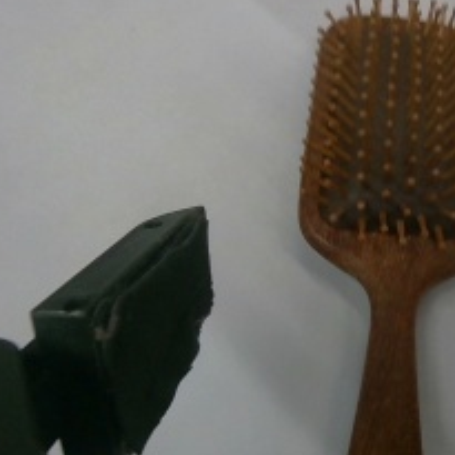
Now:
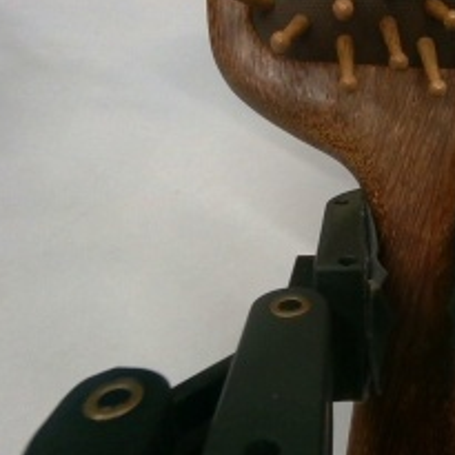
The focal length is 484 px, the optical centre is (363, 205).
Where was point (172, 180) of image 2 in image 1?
[130, 15]
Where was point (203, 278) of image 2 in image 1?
[149, 122]
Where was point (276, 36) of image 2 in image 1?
moved
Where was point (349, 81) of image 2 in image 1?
moved
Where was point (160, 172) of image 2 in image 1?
[120, 4]
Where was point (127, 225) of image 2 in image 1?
[80, 57]
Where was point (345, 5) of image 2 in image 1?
moved
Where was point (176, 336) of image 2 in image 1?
[117, 173]
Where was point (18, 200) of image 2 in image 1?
out of view
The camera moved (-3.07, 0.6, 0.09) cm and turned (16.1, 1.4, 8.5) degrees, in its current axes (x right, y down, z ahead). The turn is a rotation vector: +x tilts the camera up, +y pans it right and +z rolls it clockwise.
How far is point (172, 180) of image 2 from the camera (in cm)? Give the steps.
In image 1: (130, 15)
Lens distortion: small
With the camera's turn undone = (130, 15) rotated by (-16.1, -1.4, -8.5) degrees = (114, 193)
Disparity in x = 114 - 172 = -58 px
Pixels from centre = 114 - 363 = -249 px
Depth = (focal length * move right - pixels from centre * move ahead) / disparity = (484 * (-3.07) - (-249) * 0.09) / (-58) = (-1485.88 - (-22.41)) / (-58) = -1463.47 / (-58) = 25.2 cm
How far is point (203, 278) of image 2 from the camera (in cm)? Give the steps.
In image 1: (149, 122)
Lens distortion: small
With the camera's turn undone = (149, 122) rotated by (-16.1, -1.4, -8.5) degrees = (135, 292)
Disparity in x = 135 - 203 = -68 px
Pixels from centre = 135 - 363 = -228 px
Depth = (focal length * move right - pixels from centre * move ahead) / disparity = (484 * (-3.07) - (-228) * 0.09) / (-68) = (-1485.88 - (-20.52)) / (-68) = -1465.36 / (-68) = 21.5 cm
